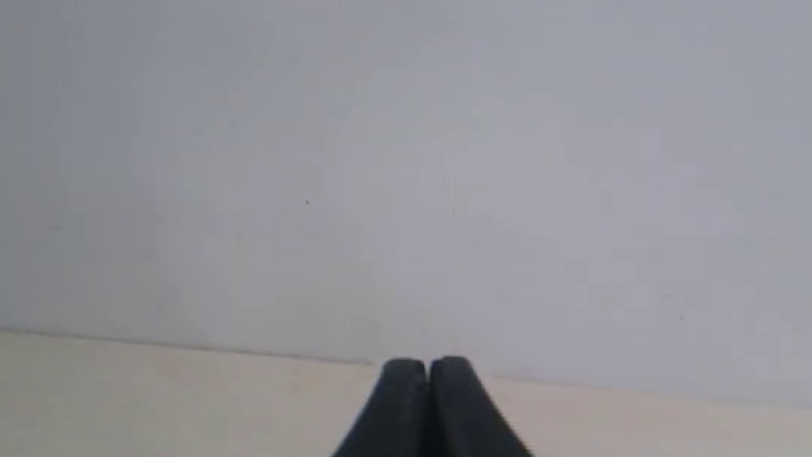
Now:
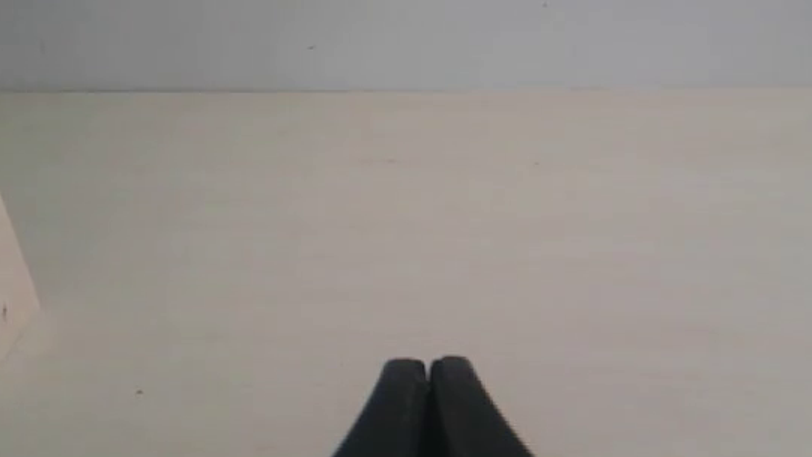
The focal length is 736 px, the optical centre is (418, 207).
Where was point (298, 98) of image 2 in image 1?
hidden
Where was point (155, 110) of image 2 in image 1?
[273, 393]
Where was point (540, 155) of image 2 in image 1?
out of view
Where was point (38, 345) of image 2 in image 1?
out of view
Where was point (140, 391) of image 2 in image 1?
out of view
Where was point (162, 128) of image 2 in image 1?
[279, 426]
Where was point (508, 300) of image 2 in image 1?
out of view
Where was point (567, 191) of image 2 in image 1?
out of view
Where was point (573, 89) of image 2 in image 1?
[718, 402]
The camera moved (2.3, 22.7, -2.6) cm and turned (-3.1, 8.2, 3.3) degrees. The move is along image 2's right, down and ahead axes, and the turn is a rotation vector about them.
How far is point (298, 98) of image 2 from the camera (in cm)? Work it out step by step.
Same point in image 1: hidden, so can't triangulate
Depth by eye ≈ 68.6 cm
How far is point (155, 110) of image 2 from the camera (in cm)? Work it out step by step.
Same point in image 1: (273, 393)
Lens distortion: small
Without the rotation = (273, 393) rotated by (3.1, -8.2, -3.3) degrees = (173, 369)
Shift in y = 369 − 110 = 259 px
Pixels from centre = 369 − 207 = 162 px
Depth = (focal length × move down − pixels from centre × move ahead) ÷ shift = (736 × 22.7 − 162 × (-2.6)) ÷ 259 = (16707.2 − (-421.2)) ÷ 259 = 17128.4 ÷ 259 = 66.1 cm
